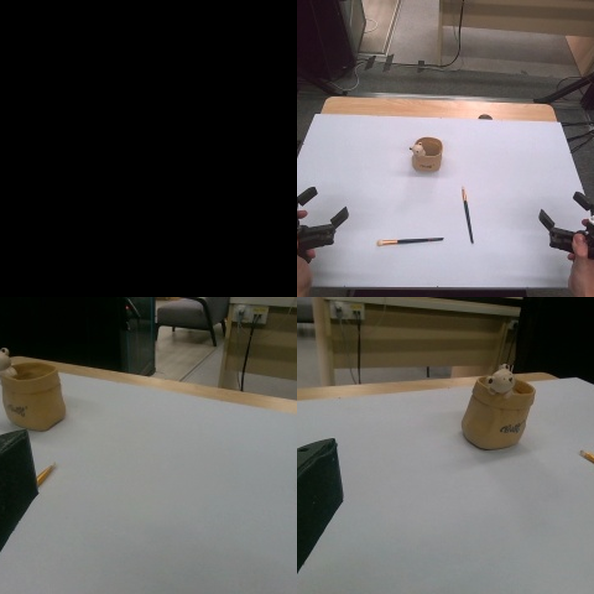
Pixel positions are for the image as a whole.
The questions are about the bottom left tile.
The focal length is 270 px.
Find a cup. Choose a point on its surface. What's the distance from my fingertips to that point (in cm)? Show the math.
Where the fingertips would meet: at (170, 460), depth: about 11.2 cm
Cup: at (32, 397), depth: about 35.0 cm
Forward = object depth - fingertip depth = 35.0 - 11.2 = 23.8 cm
Right of the fingertips: about -16.1 cm
Down from the fingertips: about -6.8 cm
Straight-line distance = sqrt(forward^2 + right^2 + down^2) = sqrt(23.8^2 + (-16.1)^2 + (-6.8)^2) = 29.5 cm
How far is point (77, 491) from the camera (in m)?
0.283
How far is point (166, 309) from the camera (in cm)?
321.6
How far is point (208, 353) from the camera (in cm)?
301.1
